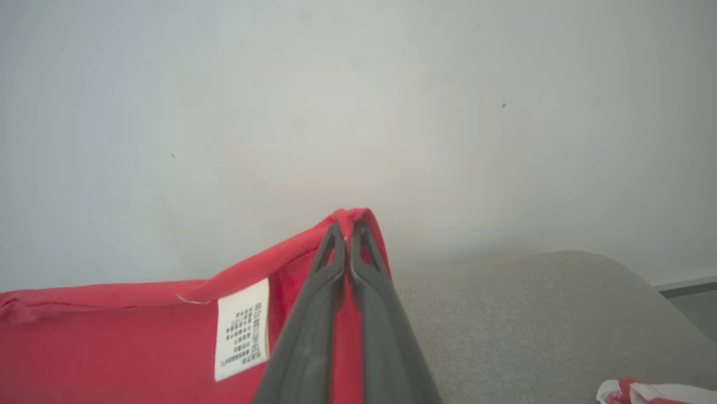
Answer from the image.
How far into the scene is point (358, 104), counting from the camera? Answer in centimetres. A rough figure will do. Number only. 44
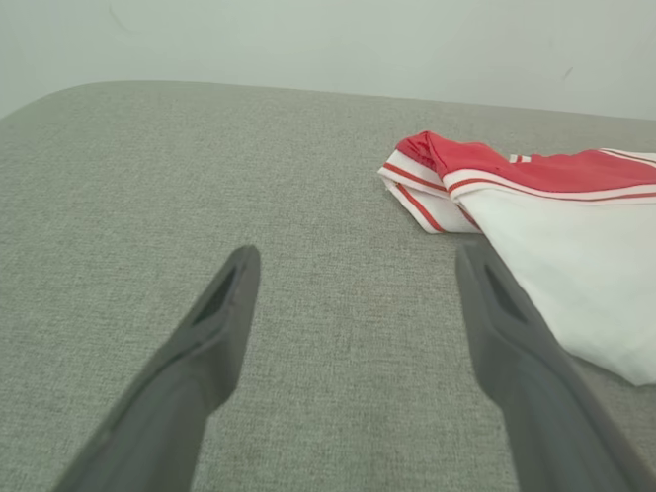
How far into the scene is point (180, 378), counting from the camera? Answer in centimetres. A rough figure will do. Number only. 8
